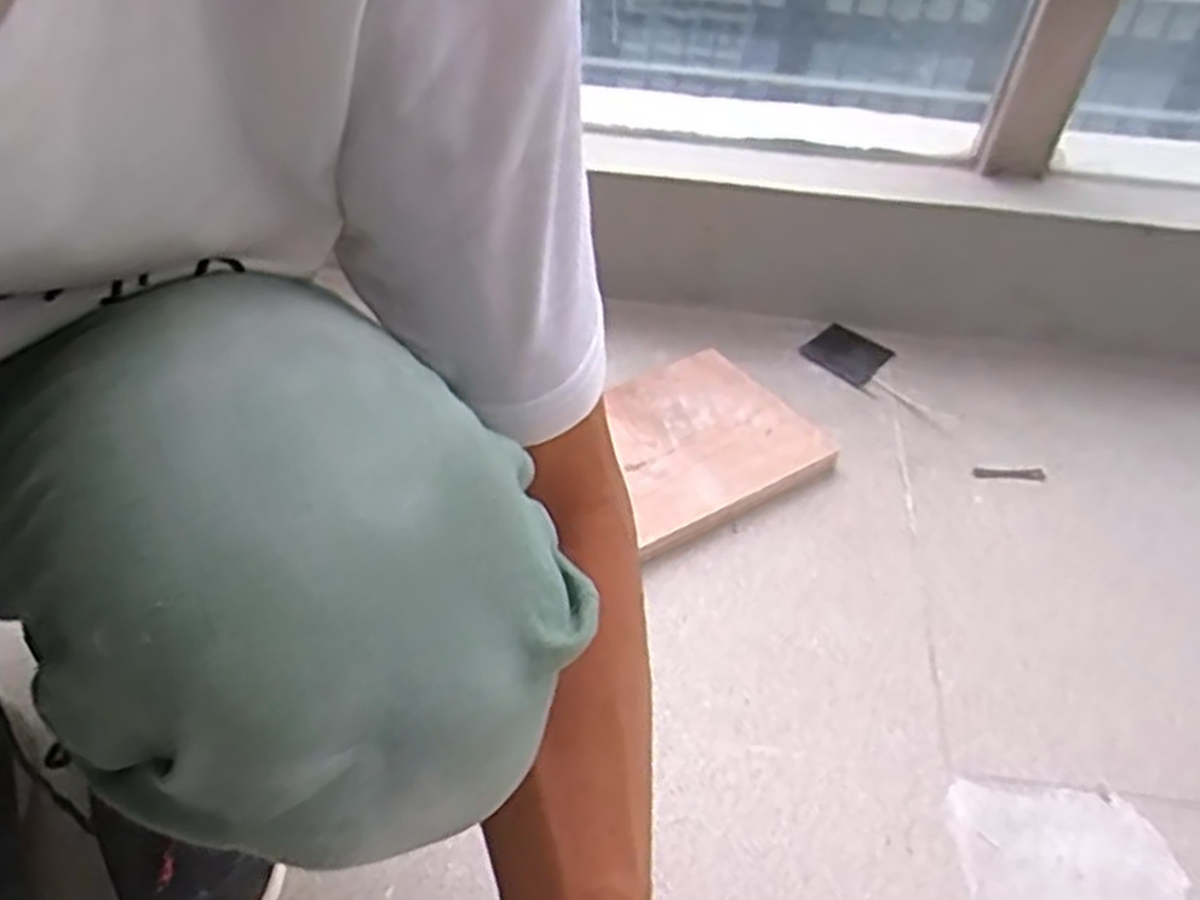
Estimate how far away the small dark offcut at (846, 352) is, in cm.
82.8
